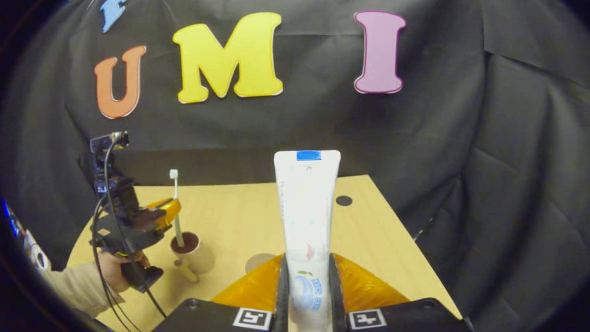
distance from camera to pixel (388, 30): 18.8 inches
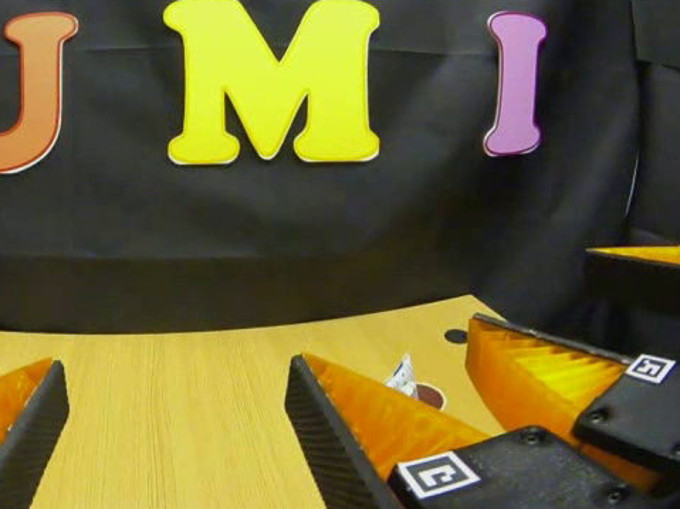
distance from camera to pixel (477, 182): 24.4 inches
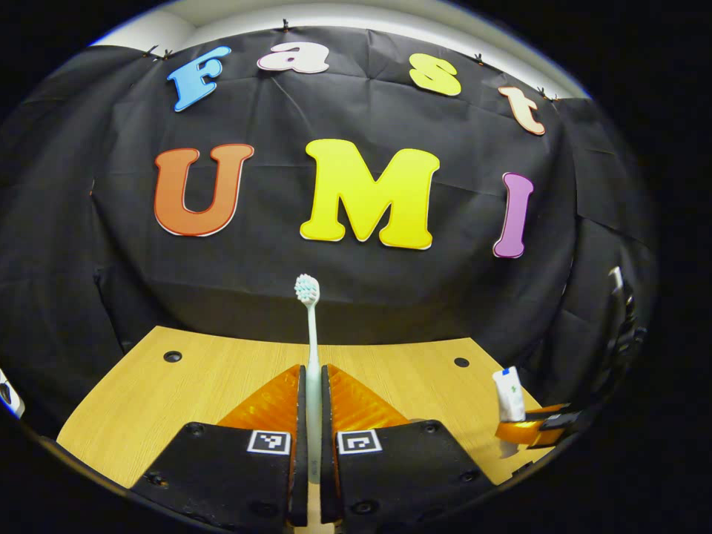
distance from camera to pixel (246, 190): 20.4 inches
